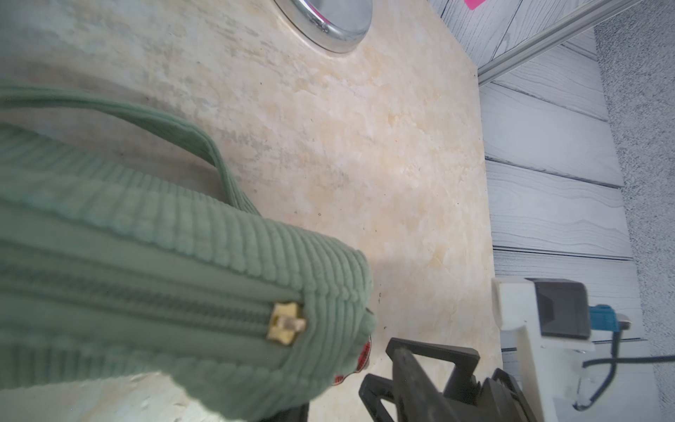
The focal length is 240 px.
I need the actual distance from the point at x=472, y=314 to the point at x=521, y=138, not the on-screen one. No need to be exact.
0.39 m
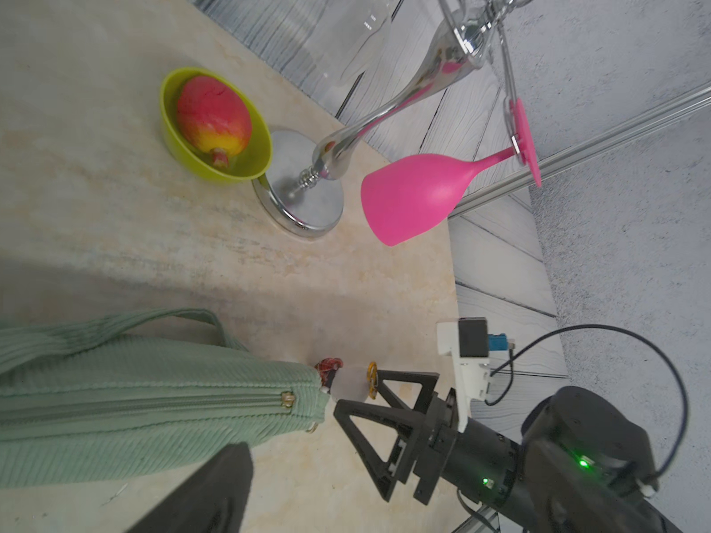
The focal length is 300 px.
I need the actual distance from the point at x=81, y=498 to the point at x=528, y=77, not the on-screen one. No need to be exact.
0.77 m
